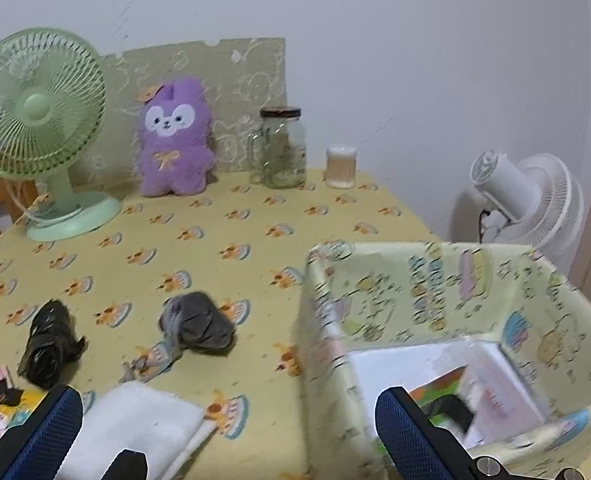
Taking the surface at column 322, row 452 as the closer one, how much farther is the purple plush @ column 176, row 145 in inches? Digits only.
16.9

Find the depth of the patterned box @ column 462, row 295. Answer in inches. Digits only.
9.8

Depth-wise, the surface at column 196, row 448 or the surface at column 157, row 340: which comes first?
surface at column 196, row 448

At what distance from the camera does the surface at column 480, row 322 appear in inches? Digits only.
10.2

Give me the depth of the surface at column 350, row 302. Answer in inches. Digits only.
9.4

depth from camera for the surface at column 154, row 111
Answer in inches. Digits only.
22.6

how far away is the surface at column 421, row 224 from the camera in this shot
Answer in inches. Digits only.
20.2

